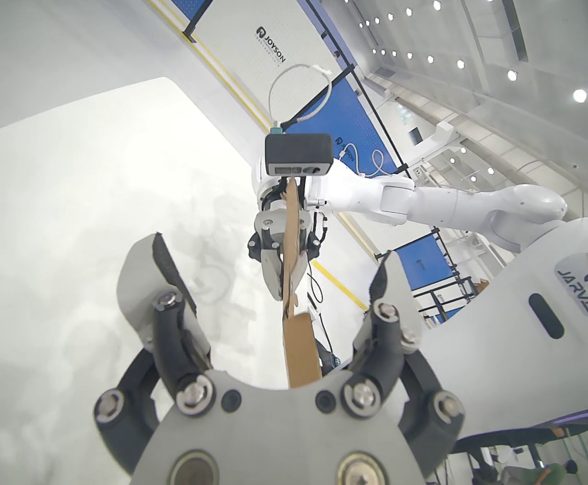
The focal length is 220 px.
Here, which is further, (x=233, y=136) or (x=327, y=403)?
(x=233, y=136)

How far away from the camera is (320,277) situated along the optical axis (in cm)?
207.4

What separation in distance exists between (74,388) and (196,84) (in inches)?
98.65

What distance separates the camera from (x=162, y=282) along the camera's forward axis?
0.087 metres

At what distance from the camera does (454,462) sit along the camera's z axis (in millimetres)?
2619

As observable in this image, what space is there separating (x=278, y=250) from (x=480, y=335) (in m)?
0.409

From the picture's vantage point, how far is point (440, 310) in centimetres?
213.4

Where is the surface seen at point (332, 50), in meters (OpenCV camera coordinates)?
(0.560, -2.147, 2.300)

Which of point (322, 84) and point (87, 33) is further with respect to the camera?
point (322, 84)

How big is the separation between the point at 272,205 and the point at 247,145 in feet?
7.257

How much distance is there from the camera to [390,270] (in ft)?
0.345

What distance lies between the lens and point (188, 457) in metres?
0.047

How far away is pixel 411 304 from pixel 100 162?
1.298 feet

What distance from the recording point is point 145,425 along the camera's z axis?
6.1cm

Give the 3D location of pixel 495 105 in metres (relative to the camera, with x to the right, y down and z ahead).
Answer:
(3.953, -2.601, 3.694)

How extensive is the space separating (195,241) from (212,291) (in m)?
0.089

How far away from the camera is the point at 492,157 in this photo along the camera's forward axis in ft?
13.632

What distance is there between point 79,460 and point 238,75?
10.513 ft

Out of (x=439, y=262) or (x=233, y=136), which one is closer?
(x=233, y=136)

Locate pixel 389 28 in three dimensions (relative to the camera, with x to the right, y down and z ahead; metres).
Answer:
(2.534, -5.112, 4.760)

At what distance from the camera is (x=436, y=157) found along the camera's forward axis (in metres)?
5.255

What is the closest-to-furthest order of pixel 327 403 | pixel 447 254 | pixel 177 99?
pixel 327 403, pixel 177 99, pixel 447 254

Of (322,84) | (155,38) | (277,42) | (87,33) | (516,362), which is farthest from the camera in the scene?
(322,84)
